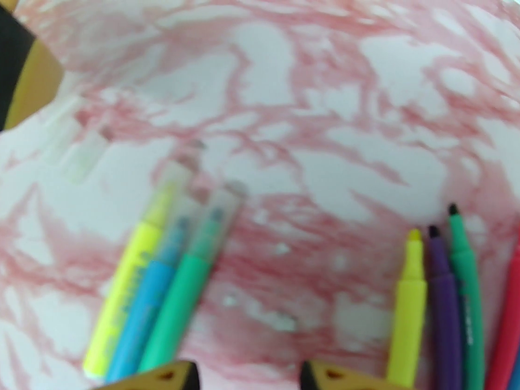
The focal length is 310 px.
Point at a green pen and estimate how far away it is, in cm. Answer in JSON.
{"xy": [177, 309], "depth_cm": 14.3}
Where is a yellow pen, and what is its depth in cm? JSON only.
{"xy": [410, 301], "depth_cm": 12.7}
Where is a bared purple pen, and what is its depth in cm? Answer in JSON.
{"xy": [443, 283], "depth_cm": 12.6}
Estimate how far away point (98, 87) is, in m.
0.197
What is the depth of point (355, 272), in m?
0.146
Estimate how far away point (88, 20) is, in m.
0.225
